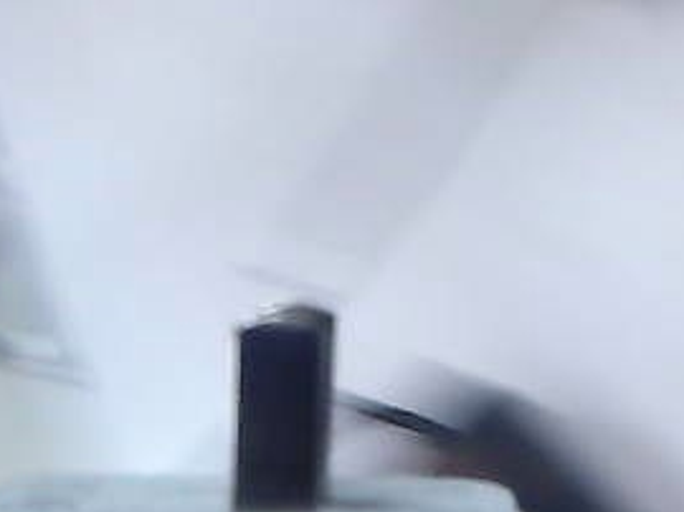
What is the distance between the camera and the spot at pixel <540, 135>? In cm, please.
Maybe 44.2 centimetres.

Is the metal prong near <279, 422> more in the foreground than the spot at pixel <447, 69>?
Yes.

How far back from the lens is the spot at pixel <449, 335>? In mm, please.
Roughly 430 millimetres from the viewpoint.

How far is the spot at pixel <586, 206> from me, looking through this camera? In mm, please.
I'd estimate 414 millimetres.

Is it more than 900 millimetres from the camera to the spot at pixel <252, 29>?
No.

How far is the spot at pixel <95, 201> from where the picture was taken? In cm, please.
Roughly 63.5 centimetres.

